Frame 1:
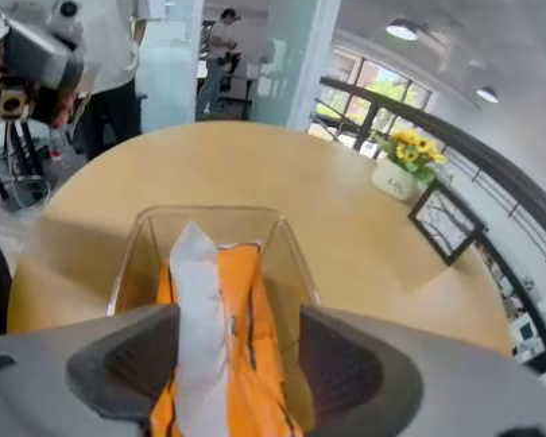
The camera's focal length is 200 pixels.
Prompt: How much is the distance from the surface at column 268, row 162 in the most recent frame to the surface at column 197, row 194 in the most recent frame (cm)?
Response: 20.8

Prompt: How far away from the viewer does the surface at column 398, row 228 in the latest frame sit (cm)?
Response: 39.4

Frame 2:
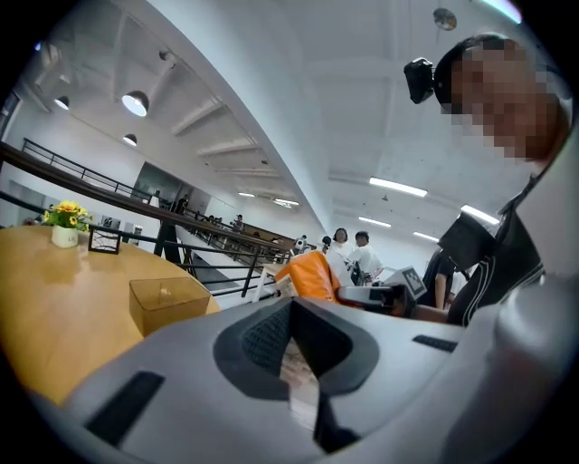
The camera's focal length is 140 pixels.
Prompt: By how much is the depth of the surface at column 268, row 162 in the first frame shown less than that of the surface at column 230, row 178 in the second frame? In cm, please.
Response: 496.9

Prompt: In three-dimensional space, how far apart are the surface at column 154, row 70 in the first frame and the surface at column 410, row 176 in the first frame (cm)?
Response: 174.6

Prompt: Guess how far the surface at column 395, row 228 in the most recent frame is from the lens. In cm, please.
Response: 449.5

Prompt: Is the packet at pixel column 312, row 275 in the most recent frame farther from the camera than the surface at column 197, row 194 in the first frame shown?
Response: Nope.

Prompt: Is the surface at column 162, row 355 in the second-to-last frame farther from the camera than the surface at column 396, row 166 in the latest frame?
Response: Nope.

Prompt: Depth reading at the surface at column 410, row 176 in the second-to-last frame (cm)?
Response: 44.7

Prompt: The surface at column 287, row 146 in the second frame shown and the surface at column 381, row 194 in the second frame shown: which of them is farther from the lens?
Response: surface at column 381, row 194 in the second frame shown

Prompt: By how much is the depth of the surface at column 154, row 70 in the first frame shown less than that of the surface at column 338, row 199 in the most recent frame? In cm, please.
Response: 320.8

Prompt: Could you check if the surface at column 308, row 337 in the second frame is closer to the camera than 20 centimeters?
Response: Yep.

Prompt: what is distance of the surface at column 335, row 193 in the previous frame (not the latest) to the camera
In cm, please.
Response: 43.1

